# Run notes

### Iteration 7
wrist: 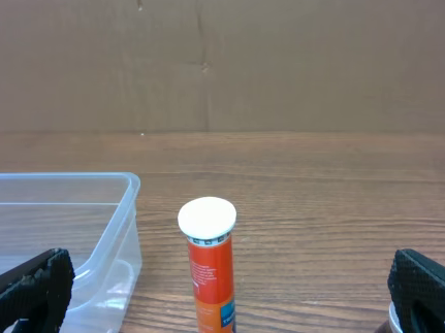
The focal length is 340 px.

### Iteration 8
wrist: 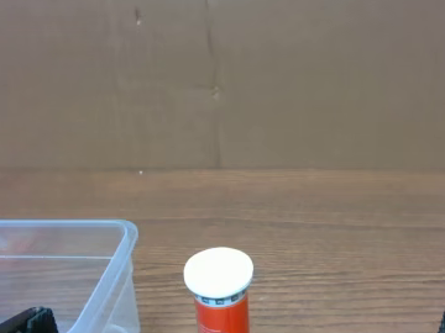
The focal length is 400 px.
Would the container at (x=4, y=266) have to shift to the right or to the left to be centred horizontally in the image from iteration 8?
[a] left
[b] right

b

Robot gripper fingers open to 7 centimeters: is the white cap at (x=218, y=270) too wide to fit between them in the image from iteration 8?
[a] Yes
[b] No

b

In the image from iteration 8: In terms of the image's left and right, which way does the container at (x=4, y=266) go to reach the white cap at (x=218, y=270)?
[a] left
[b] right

b

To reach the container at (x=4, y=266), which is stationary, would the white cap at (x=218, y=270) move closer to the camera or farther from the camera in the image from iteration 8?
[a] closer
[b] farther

b

